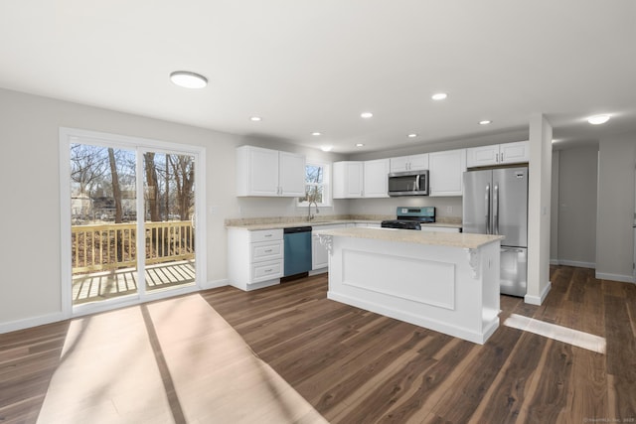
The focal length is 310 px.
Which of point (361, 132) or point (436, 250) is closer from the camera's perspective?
point (436, 250)

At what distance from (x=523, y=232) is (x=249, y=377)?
3.67 m

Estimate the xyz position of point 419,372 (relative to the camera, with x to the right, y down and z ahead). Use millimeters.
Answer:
(736, 1163, 2217)

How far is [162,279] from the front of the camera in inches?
171

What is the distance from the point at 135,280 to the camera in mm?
3875

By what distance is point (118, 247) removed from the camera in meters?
3.73

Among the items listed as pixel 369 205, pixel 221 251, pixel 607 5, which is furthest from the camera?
pixel 369 205

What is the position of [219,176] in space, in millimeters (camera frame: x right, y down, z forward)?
(-1450, -525, 4500)

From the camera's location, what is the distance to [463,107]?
3.45 meters

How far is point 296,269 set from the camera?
4852 millimetres

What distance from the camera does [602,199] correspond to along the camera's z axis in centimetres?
495

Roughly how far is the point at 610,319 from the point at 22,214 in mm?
6033

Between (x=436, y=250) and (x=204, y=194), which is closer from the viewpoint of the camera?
(x=436, y=250)

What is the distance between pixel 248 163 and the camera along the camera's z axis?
15.0 ft

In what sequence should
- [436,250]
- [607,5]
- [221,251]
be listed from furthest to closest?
[221,251]
[436,250]
[607,5]

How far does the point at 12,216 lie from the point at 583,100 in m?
5.82

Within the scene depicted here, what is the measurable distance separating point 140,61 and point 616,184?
6581 millimetres

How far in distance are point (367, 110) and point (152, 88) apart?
88.3 inches

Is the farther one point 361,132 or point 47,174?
point 361,132

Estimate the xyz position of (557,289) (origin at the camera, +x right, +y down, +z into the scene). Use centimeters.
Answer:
(341, 110, 436)

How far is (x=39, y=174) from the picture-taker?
3.08 m

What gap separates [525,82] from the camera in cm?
273

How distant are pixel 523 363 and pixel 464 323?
1.71ft
